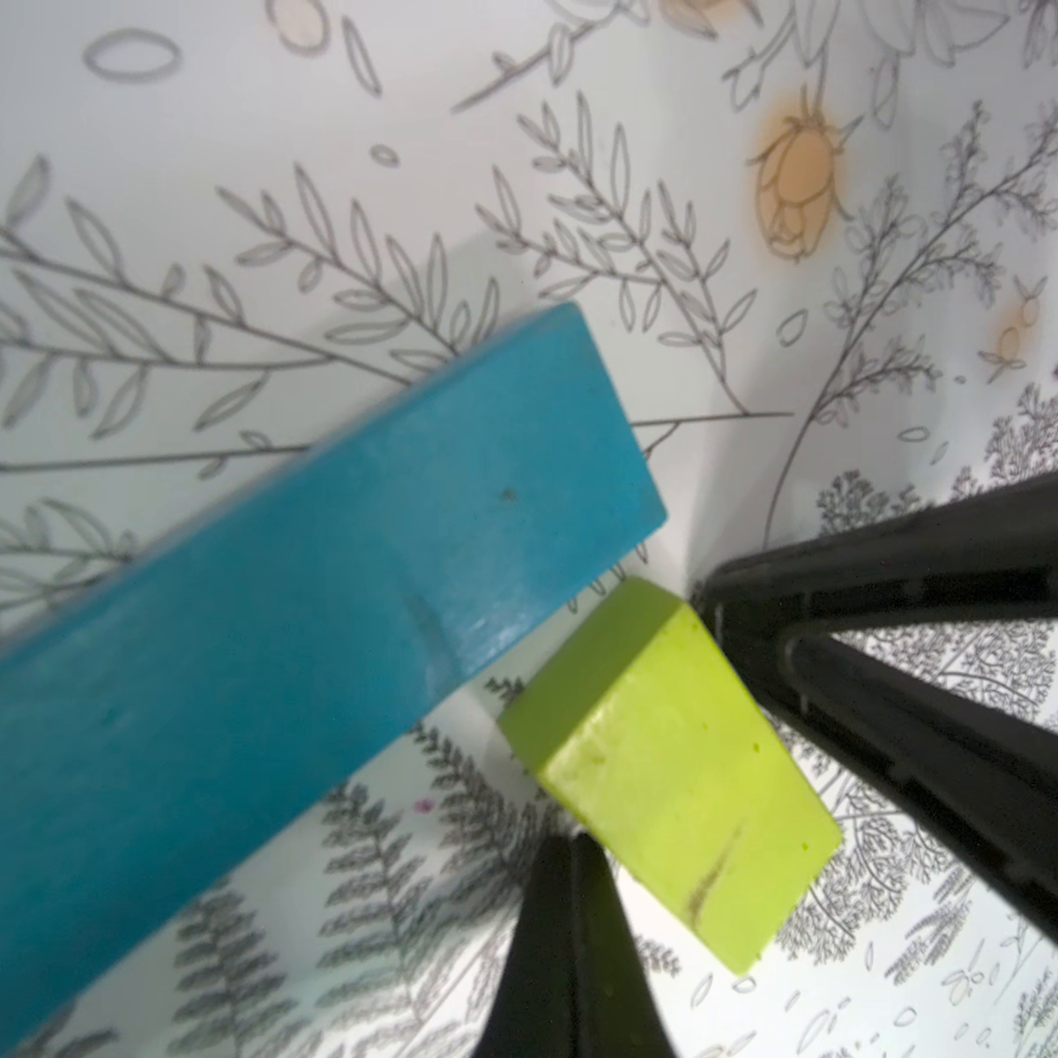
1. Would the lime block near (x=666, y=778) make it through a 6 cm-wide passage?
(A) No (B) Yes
B
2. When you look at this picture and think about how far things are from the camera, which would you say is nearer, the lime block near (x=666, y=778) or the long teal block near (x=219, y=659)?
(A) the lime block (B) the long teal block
B
